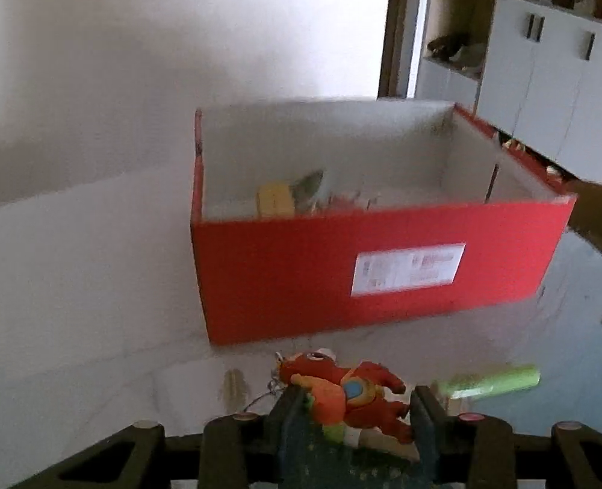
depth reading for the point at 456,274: 30.7 cm.
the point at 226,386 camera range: 28.0 cm.
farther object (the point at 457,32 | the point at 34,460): The point at 457,32.
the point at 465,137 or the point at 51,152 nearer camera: The point at 465,137.
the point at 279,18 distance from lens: 107.3 cm.
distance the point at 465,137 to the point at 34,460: 46.6 cm.
